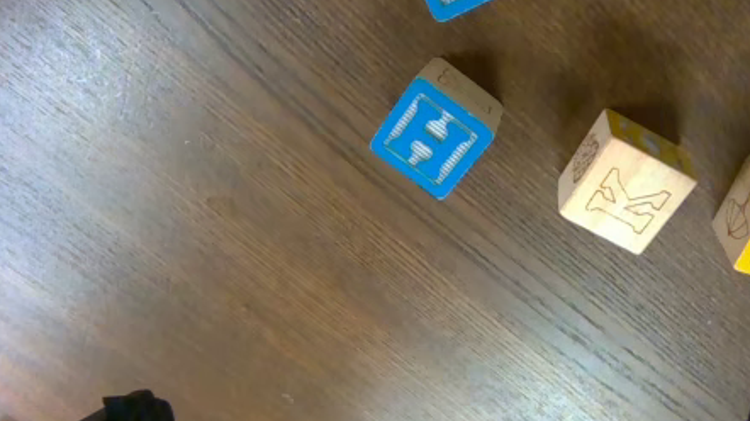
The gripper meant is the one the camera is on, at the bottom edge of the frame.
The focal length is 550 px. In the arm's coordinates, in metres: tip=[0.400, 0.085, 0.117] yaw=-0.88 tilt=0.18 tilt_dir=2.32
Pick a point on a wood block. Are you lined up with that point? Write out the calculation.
Wood block: pixel (626, 180)
Where the gripper would land: (503, 167)
Gap right in the image ≈ 0.040 m
Gap up in the image ≈ 0.011 m, ignoring height (the point only appears below the landing spot because of the viewpoint)
Image right, in the arm's axes = (cos(yaw), sin(yaw)) = (cos(-0.88), sin(-0.88)) = (0.637, -0.771)
Image up, in the arm's axes = (-sin(yaw), cos(yaw)) = (0.771, 0.637)
Move = gap right × image right + gap up × image up = 0.040 × (0.637, -0.771) + 0.011 × (0.771, 0.637) = (0.034, -0.024) m
Target = tip + move = (0.400, 0.085) + (0.034, -0.024) = (0.434, 0.061) m
Length of the move = √(0.034² + (-0.024)²) = 0.042 m
Lined up (within 0.02 m)? 0.042 ≥ 0.02, so no
